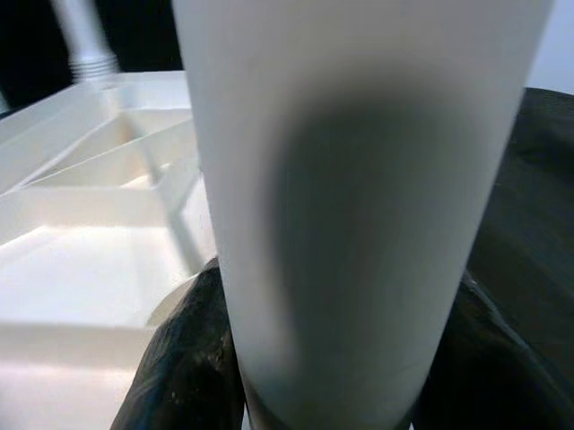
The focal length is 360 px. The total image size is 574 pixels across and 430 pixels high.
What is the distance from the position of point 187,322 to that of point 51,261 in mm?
213

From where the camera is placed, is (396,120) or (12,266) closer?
(396,120)

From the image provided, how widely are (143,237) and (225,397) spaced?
20.3 centimetres

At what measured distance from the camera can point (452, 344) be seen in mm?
58

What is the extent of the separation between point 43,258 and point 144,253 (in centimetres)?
6.6

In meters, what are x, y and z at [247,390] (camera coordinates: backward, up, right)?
(-0.064, -0.032, -0.007)

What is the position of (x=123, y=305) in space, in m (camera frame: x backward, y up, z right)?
(-0.189, -0.050, -0.086)

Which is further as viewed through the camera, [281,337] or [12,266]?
[12,266]

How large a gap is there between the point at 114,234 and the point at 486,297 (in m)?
0.241

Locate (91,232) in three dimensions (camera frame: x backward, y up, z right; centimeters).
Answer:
(-25.1, -1.5, -13.7)

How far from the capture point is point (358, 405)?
0.056 meters

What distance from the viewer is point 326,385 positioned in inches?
2.14

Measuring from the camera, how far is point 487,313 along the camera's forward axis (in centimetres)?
6.0

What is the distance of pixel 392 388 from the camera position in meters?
0.056

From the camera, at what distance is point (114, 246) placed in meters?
0.237

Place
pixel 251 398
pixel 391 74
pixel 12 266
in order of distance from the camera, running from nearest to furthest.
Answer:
pixel 391 74 → pixel 251 398 → pixel 12 266

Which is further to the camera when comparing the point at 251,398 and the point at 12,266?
the point at 12,266

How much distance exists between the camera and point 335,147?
4.4cm

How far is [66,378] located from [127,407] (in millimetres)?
129

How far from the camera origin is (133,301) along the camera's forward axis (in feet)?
0.627

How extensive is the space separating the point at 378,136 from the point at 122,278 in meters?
0.204

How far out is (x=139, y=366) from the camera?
0.190 feet

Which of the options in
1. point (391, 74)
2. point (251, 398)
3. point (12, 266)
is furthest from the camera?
point (12, 266)
